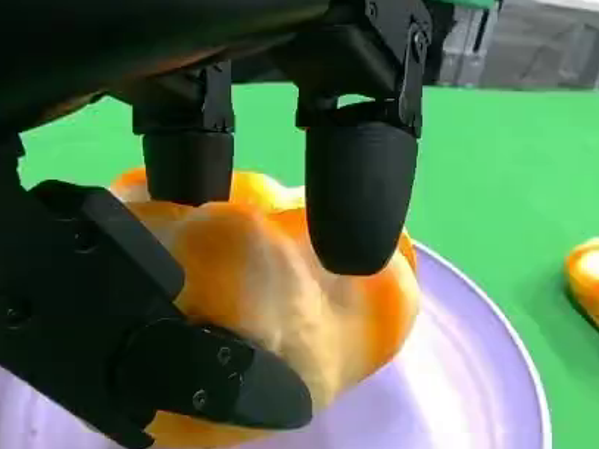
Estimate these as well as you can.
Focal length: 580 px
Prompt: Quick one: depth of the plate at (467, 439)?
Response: Estimated at 212 millimeters.

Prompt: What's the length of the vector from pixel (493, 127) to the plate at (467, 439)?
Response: Straight line: 341 millimeters.

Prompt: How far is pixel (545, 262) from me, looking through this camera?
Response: Pixel (545, 262) sits about 326 millimeters away.

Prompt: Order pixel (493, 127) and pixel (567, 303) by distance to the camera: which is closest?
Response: That's pixel (567, 303).

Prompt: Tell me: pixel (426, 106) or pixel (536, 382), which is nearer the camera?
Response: Pretty sure it's pixel (536, 382).

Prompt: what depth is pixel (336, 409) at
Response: Around 222 millimeters.

